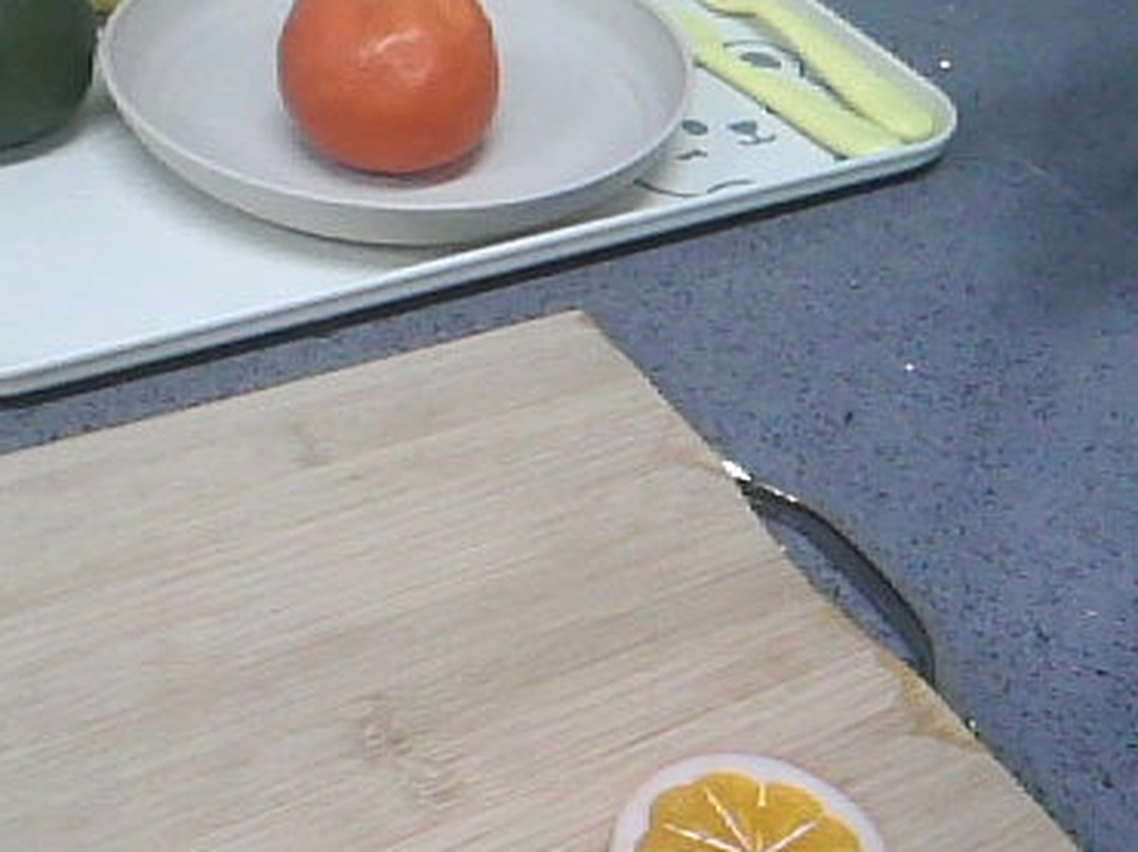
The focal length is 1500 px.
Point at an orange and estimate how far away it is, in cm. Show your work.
Location: (389, 75)
Opposite edges: (278, 67), (496, 67)
Size in pixels = 496 - 278 = 218 px
True size ≈ 6.9 cm
Depth = focal length * true size / size in pixels = 1500 * 6.9 / 218 = 47.5 cm
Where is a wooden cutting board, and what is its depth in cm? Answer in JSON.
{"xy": [63, 792], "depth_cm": 31.2}
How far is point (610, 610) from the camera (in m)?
0.361
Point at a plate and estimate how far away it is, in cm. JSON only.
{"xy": [595, 69], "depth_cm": 57.0}
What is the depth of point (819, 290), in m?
0.490
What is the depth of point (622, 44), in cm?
56.6
